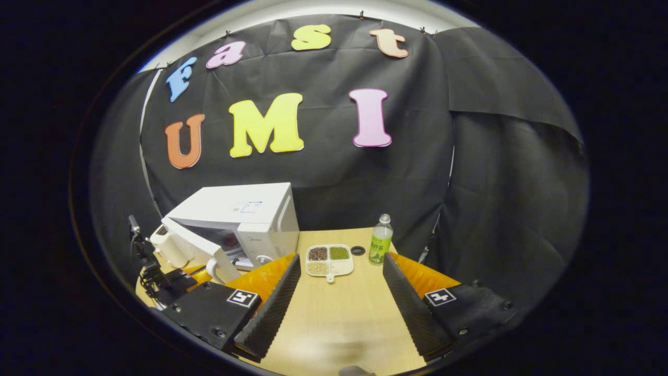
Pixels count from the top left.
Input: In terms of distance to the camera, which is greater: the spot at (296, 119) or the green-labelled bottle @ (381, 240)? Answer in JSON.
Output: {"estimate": "spot at (296, 119)"}
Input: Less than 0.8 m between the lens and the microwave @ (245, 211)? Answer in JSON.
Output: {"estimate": true}
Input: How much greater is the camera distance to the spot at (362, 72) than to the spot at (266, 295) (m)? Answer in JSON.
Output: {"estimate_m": 0.484}
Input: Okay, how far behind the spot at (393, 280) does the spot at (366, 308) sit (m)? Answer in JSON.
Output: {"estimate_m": 0.236}
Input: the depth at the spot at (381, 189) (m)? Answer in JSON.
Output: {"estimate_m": 0.772}
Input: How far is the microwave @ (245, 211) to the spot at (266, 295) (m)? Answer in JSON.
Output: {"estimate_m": 0.386}
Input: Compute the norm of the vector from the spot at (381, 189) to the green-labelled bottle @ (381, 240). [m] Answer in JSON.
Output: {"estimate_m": 0.374}
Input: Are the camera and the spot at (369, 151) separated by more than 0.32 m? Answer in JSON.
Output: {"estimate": true}
